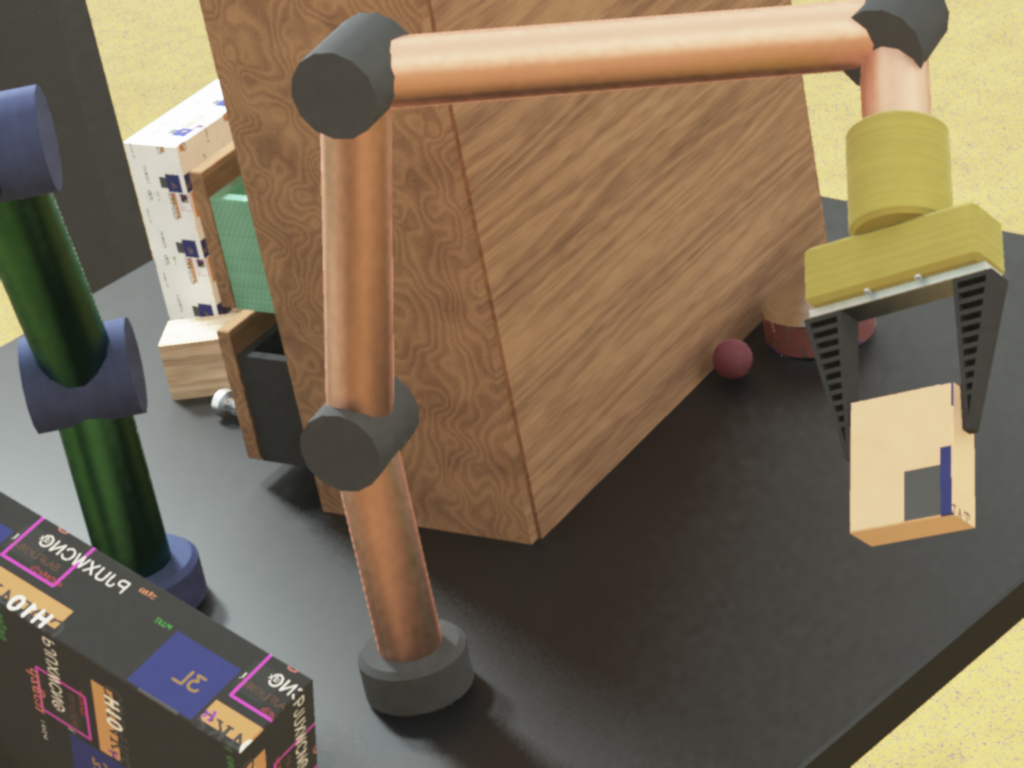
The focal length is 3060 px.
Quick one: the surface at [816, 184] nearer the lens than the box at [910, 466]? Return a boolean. false
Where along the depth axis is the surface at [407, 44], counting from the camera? 1.78m
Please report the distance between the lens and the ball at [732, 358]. 2.30m
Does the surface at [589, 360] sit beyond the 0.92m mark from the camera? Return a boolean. true
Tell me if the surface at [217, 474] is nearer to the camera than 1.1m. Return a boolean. false
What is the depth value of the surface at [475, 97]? 1.80m
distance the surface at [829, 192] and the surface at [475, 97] 2.94m
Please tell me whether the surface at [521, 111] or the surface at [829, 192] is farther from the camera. the surface at [829, 192]
